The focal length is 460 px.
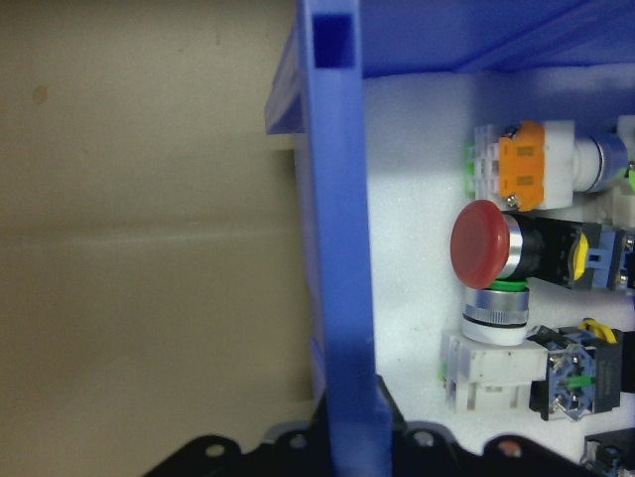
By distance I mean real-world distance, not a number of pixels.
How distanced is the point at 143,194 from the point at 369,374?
0.659 feet

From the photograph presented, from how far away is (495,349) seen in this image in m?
0.19

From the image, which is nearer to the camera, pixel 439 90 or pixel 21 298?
pixel 439 90

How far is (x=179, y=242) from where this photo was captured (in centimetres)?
26.0

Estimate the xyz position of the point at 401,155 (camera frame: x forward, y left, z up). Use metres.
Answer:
(0.210, -0.036, 0.038)

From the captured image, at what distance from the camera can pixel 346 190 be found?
0.09 meters

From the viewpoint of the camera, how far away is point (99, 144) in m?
0.25

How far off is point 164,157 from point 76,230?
0.205 ft

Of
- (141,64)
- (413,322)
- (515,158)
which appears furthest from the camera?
(141,64)

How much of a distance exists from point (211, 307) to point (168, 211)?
0.197ft

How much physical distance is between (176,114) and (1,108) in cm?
9.1

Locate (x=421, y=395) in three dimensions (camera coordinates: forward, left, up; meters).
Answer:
(0.227, -0.049, -0.078)

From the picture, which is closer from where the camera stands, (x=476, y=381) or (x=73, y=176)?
(x=476, y=381)

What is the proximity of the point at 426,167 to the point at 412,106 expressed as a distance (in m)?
0.03

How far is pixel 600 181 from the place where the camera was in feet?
0.64

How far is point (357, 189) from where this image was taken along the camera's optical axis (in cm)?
8.7

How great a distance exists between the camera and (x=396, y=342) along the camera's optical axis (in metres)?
0.22

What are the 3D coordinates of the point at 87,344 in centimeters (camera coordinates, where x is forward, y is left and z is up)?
(25.8, 13.2, -6.0)

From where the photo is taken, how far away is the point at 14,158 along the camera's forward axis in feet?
0.81

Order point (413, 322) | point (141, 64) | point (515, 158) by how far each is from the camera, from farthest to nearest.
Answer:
point (141, 64)
point (413, 322)
point (515, 158)

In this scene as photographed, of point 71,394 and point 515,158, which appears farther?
point 71,394

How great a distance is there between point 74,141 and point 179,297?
0.335 feet

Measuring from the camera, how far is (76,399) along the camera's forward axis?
0.26 metres
